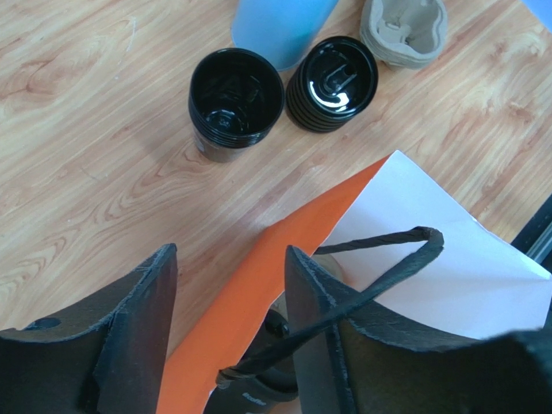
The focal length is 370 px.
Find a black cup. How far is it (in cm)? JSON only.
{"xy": [238, 94], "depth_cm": 40.9}
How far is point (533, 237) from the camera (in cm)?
52.0
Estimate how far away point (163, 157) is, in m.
0.447
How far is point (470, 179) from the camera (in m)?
0.516
